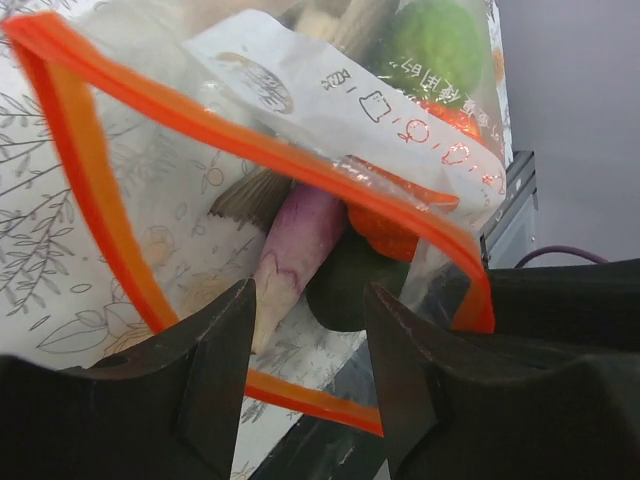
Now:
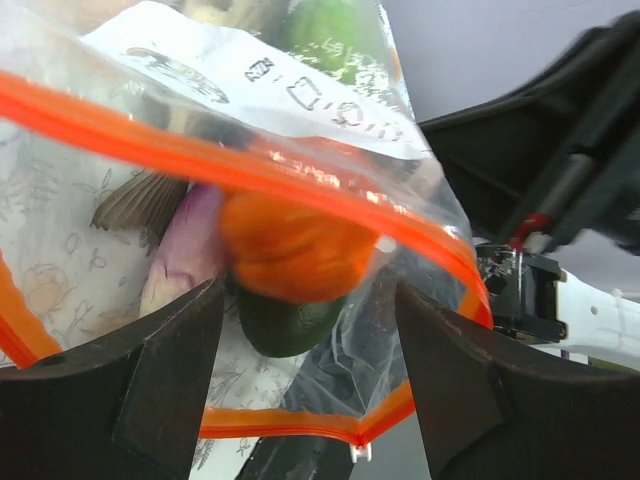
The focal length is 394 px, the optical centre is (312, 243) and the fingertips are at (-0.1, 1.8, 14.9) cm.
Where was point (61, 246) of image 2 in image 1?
[173, 213]
